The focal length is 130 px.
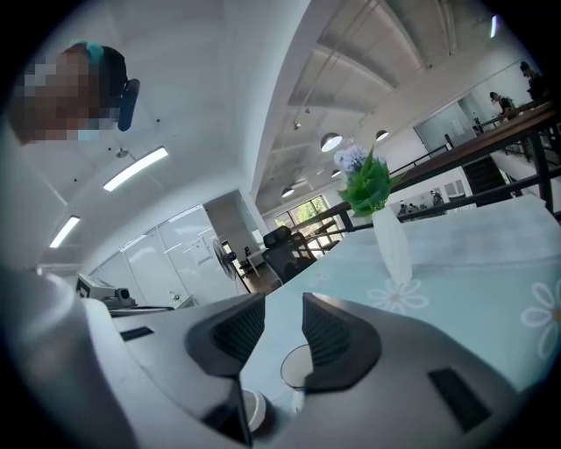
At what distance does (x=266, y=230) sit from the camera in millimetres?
2912

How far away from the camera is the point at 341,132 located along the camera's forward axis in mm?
4275

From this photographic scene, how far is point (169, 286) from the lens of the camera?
2.06 m

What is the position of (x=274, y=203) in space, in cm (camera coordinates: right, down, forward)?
(-28.7, -86.0, 509.3)

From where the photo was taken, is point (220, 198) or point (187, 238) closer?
point (187, 238)

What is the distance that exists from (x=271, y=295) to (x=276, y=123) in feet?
5.63

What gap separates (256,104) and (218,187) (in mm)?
1945

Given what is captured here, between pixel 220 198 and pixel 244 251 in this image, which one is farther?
pixel 244 251

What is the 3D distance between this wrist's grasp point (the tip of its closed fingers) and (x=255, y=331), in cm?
3.8

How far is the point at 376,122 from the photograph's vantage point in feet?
11.45

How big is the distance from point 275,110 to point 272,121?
0.14m

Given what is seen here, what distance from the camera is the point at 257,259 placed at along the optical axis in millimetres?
4614

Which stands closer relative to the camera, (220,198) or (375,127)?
(220,198)

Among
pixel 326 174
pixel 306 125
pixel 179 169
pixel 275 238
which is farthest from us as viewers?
pixel 326 174

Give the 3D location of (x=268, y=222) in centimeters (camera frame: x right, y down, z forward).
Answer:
(-52.8, -14.2, 513.4)

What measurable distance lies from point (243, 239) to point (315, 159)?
4.45 meters

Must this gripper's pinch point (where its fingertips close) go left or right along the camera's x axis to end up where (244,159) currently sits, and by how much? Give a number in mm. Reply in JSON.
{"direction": "left", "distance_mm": 716}

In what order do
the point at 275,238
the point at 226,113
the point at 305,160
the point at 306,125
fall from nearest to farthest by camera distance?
the point at 275,238 < the point at 226,113 < the point at 306,125 < the point at 305,160

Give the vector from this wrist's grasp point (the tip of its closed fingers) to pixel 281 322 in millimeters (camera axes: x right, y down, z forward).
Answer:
(6, 280, 292)

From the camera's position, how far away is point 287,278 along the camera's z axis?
125.8 centimetres

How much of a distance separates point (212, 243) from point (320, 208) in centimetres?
464.0

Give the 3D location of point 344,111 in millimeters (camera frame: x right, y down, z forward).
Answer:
(2011, -3664, 3225)

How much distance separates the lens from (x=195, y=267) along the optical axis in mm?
2321

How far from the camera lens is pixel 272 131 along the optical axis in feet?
4.75

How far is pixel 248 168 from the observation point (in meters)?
2.44

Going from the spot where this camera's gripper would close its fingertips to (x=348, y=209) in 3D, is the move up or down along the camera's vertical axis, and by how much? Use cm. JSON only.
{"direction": "up", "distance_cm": 18.9}

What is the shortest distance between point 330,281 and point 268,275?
391.5 cm
